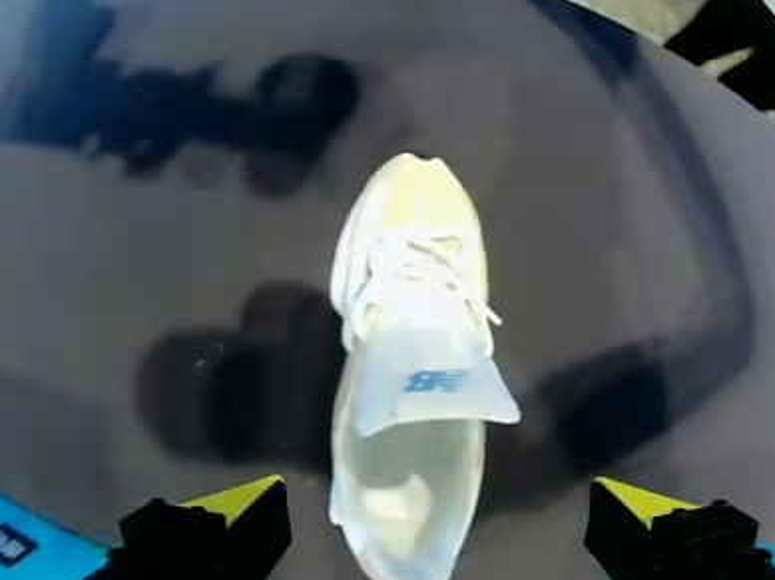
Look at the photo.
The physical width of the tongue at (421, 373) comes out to 6.2 centimetres.
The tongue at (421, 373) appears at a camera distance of 17.1 centimetres.
